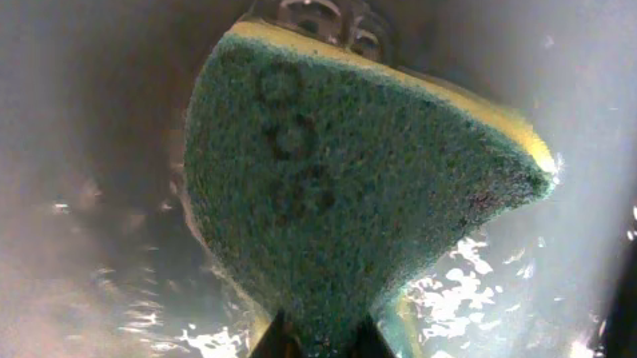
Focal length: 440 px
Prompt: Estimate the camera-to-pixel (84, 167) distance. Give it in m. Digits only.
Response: 0.088

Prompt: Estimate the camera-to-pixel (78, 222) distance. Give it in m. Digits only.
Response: 0.090

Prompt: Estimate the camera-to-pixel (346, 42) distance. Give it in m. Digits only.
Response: 0.085

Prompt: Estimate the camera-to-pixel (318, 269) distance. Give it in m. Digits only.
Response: 0.080

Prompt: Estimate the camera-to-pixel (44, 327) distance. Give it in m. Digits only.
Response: 0.095

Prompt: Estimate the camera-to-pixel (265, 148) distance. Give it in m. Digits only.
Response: 0.080

